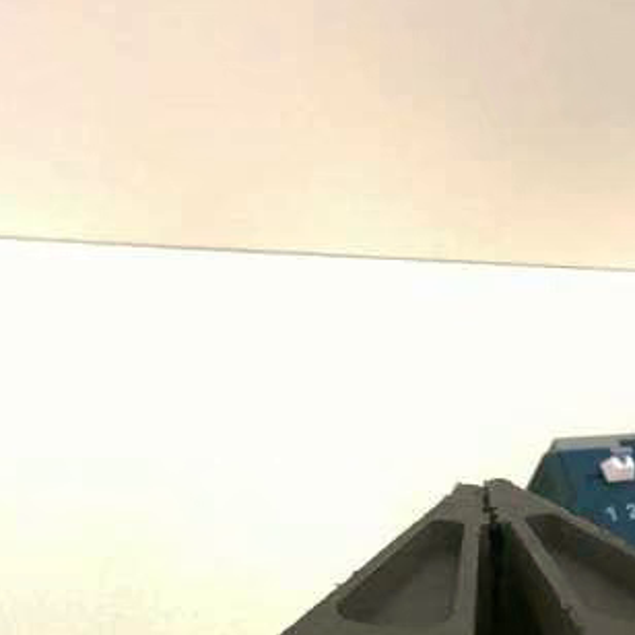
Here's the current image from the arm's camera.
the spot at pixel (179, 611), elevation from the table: 0 millimetres
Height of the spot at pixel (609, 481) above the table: 88 millimetres
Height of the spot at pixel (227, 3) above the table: 216 millimetres
